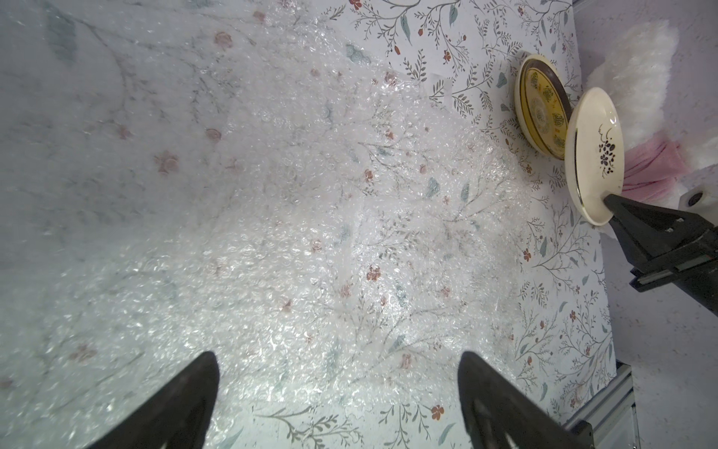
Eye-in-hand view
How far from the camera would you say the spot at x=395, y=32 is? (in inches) 10.9 inches
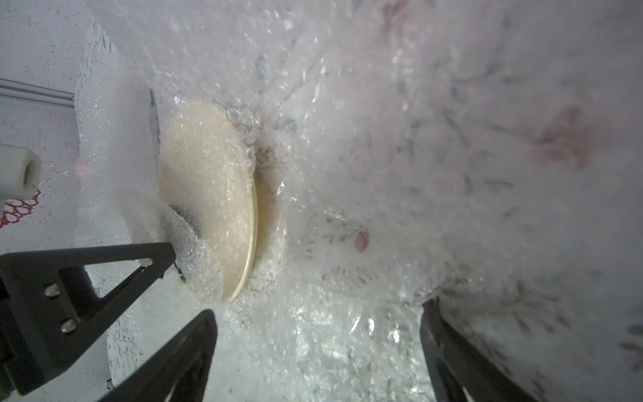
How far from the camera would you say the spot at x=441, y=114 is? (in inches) 3.5 inches
